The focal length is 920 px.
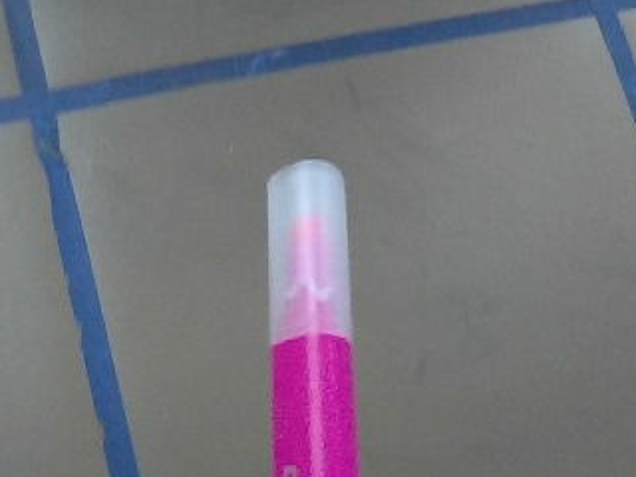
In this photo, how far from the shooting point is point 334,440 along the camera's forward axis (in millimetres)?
153

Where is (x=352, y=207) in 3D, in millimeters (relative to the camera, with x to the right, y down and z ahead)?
(13, -12, 357)

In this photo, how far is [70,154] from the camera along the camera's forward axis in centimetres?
34.0

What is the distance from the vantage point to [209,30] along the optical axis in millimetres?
367

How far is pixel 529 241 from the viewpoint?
0.369 metres

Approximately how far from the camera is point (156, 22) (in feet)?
1.192

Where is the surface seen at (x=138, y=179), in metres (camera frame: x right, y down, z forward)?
(-0.067, -0.022, 0.343)

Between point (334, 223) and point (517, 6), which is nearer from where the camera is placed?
point (334, 223)

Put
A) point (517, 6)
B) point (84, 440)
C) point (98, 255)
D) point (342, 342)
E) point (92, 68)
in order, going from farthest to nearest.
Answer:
point (517, 6), point (92, 68), point (98, 255), point (84, 440), point (342, 342)

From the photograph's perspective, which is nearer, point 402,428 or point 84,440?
point 84,440

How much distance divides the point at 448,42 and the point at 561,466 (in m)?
0.173

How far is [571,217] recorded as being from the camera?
376 mm

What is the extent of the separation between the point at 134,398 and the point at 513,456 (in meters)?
0.140

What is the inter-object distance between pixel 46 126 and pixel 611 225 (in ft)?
0.733

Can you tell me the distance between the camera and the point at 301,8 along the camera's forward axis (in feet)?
1.241

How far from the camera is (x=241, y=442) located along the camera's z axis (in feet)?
1.057

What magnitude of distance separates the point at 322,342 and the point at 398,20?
250 millimetres

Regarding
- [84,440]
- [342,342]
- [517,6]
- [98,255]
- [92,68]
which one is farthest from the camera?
[517,6]

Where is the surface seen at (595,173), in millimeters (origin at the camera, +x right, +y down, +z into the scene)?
(111, -26, 384)

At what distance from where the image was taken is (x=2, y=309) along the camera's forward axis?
0.318 metres

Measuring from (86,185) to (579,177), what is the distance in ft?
0.639

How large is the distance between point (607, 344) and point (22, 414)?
0.720 ft

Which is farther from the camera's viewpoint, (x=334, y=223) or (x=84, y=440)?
(x=84, y=440)
